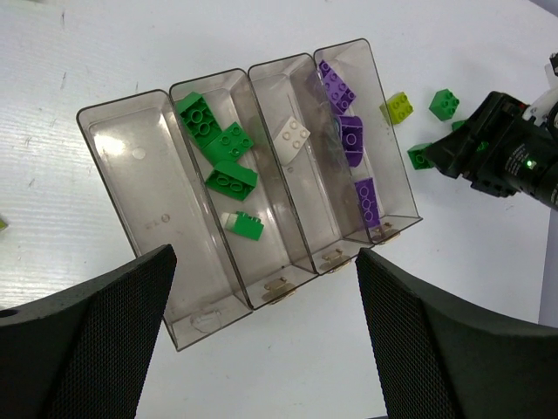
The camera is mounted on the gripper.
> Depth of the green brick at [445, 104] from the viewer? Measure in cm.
approximately 48.5cm
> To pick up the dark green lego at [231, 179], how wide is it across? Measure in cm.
approximately 4.6cm
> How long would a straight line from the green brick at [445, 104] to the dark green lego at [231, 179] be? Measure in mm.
approximately 336mm
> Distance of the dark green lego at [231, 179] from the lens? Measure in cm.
approximately 36.4cm
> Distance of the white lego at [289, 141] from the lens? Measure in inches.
approximately 15.5in
